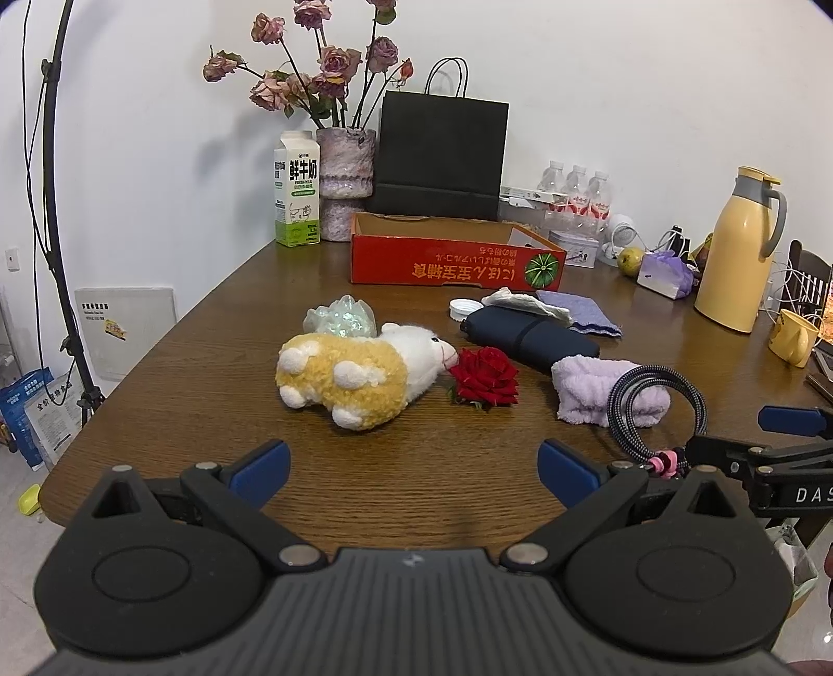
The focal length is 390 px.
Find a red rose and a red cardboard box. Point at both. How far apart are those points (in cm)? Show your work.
Red rose: at (484, 374), depth ≈ 29.9 cm
Red cardboard box: at (391, 249), depth ≈ 51.5 cm
Gap in the image plane ≈ 17.5 cm
Depth gap = 51.5 - 29.9 = 21.6 cm
Straight-line distance = √(gap in the image plane² + depth gap²) = √(17.5² + 21.6²) = 27.8 cm
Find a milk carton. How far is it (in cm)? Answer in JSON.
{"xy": [299, 156], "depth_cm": 64.3}
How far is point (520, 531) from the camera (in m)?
0.198
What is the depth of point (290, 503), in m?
0.204
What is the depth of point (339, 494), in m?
0.215
